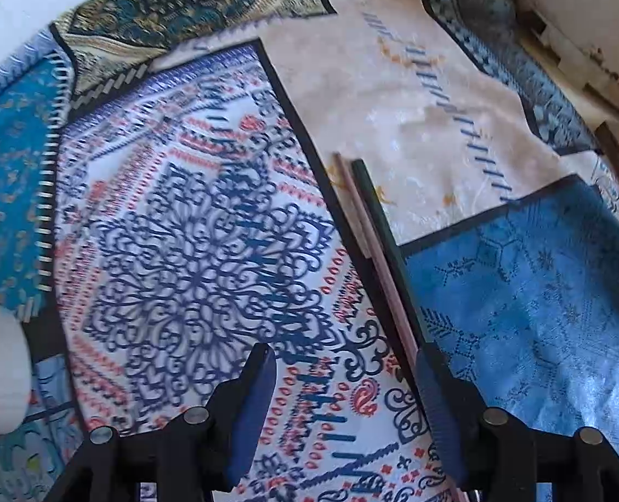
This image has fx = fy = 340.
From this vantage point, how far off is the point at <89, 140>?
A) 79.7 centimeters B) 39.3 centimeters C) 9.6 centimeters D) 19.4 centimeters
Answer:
D) 19.4 centimeters
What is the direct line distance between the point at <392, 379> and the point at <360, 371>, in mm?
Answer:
15 millimeters
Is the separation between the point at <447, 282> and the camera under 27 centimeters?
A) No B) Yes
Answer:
B) Yes
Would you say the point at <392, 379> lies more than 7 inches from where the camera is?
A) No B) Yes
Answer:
A) No
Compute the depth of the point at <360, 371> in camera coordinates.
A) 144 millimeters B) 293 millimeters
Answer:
A) 144 millimeters
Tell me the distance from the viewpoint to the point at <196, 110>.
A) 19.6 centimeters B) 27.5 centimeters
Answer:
A) 19.6 centimeters
